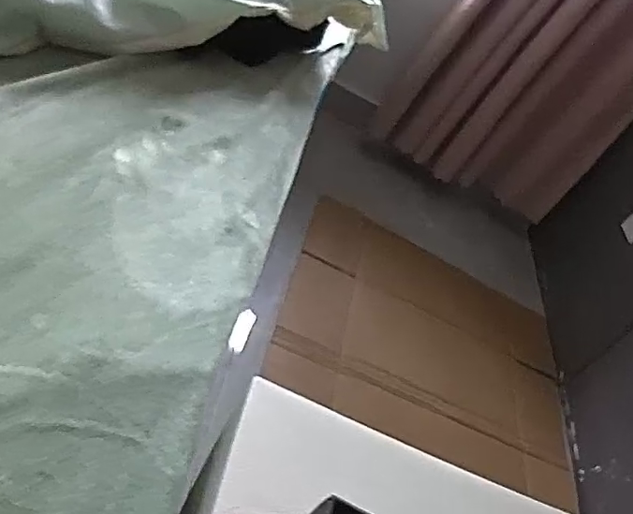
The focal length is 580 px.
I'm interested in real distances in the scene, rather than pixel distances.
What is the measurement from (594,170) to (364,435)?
1513 mm

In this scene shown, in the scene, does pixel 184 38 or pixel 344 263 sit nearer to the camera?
pixel 184 38

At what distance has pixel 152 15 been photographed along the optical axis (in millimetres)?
508

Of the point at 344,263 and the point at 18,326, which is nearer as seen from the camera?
the point at 18,326

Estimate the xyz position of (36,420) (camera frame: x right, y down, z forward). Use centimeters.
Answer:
(-13.1, 6.7, 23.4)

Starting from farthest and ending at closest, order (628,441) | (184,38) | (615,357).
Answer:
1. (615,357)
2. (628,441)
3. (184,38)

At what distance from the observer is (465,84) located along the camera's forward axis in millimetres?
1454

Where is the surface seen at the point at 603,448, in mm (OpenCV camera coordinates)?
(574, 369, 1003)

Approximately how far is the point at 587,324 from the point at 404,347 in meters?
0.503

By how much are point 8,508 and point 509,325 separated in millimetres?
1285

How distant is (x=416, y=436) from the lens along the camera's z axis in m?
0.944

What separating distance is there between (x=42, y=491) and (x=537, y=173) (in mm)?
1613

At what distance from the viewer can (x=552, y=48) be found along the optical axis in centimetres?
133.9

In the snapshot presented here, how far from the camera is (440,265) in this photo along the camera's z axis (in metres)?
1.385

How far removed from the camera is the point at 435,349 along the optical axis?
1.143 meters

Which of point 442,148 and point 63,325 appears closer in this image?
point 63,325

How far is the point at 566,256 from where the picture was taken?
1498 millimetres

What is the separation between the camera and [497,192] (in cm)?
166.5

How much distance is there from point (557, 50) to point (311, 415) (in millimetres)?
1367

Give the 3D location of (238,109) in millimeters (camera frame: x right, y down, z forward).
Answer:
(-76, -142, 535)

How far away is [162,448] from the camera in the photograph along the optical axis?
0.263 m

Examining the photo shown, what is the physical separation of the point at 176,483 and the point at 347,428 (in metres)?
0.106

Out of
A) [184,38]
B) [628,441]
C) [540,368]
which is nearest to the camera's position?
[184,38]
